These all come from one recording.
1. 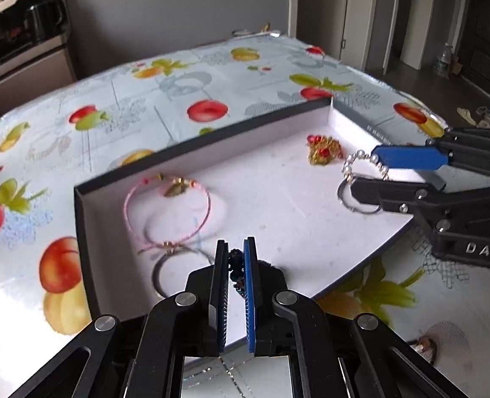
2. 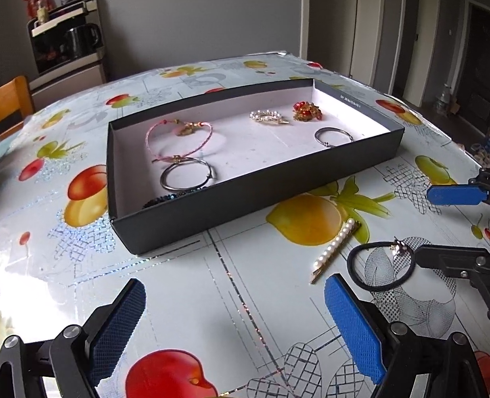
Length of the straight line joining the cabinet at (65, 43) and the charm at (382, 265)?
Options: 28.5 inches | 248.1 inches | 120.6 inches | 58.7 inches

58.7 inches

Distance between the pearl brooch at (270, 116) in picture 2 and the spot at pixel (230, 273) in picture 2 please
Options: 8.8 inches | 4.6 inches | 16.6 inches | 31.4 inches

8.8 inches

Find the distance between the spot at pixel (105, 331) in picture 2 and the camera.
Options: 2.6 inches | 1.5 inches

2.6 inches

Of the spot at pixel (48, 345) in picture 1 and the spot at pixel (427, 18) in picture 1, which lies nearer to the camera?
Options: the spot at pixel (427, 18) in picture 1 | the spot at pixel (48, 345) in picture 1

the spot at pixel (48, 345) in picture 1

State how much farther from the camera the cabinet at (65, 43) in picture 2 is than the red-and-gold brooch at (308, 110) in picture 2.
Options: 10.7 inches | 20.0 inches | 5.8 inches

20.0 inches

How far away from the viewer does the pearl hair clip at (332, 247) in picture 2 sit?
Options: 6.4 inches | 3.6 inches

6.4 inches

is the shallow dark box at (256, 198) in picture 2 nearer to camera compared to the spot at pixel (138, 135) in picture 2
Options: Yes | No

Yes

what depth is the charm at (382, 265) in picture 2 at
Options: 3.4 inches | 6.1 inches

6.1 inches

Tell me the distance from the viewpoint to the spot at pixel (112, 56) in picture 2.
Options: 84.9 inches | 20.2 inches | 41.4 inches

41.4 inches

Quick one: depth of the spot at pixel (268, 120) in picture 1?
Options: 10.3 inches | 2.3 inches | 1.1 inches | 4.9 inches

10.3 inches

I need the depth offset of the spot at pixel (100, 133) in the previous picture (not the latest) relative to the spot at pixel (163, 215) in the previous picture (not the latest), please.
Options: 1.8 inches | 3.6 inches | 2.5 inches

3.6 inches

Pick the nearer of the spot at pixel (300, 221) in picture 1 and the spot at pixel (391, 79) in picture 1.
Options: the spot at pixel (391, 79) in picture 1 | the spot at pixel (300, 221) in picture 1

the spot at pixel (300, 221) in picture 1

